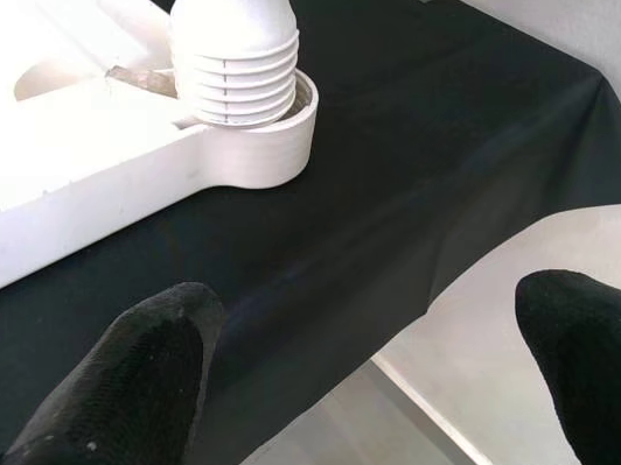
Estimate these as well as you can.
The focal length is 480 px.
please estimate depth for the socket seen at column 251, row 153 About 8.8in from the camera.
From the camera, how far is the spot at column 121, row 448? Depth: 2.4in.
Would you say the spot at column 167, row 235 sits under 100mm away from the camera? No
